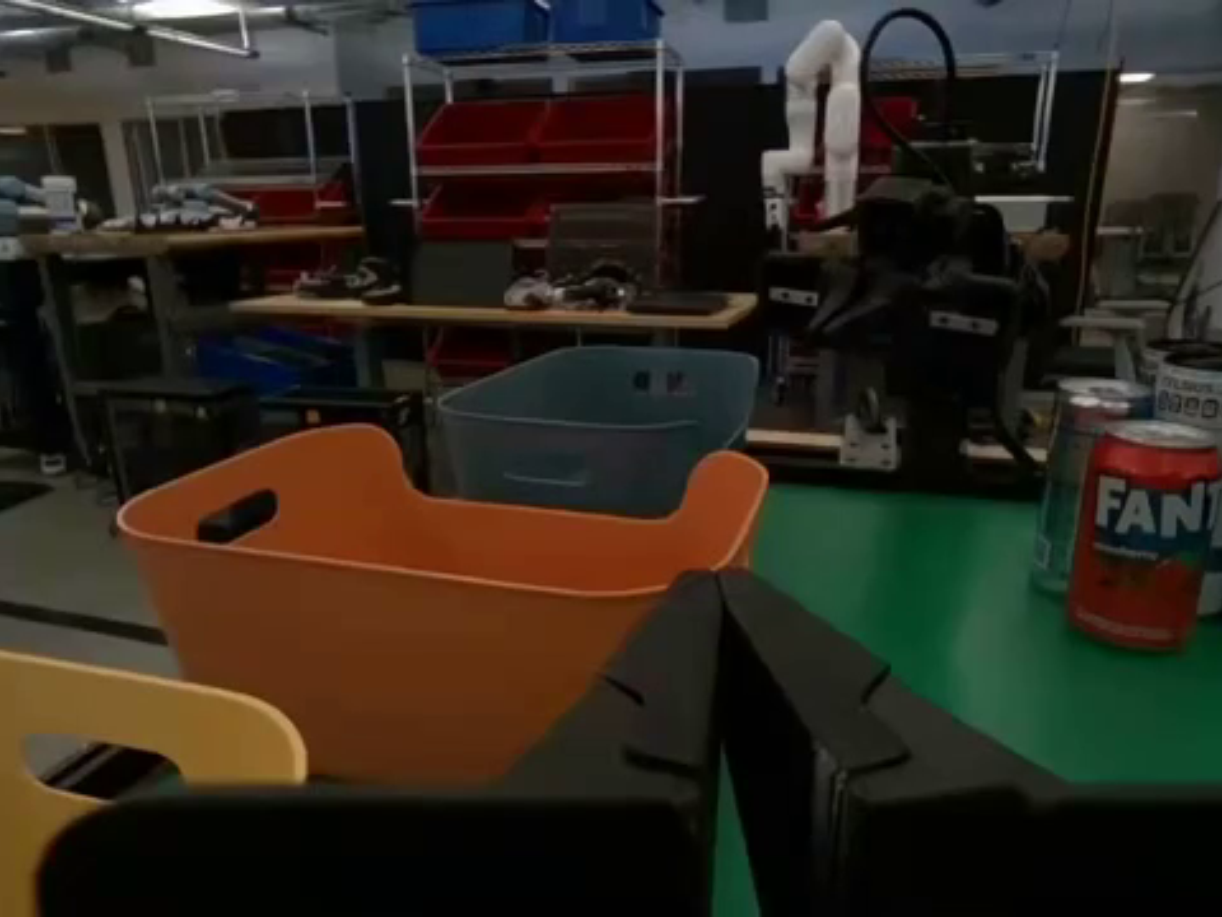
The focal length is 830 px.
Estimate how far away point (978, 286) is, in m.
0.525
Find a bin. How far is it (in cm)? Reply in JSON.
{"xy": [418, 615], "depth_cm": 31.8}
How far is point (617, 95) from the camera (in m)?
3.496
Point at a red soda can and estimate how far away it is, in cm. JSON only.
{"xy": [1154, 475], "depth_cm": 43.9}
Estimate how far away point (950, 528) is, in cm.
63.6
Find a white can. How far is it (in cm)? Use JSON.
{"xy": [1213, 396], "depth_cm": 45.5}
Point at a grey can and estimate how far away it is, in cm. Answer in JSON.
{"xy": [1098, 403], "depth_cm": 49.7}
